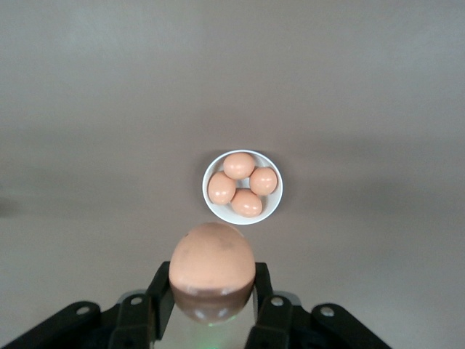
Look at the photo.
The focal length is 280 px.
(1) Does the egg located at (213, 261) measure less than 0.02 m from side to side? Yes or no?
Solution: no
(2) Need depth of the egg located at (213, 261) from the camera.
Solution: 13.7 cm
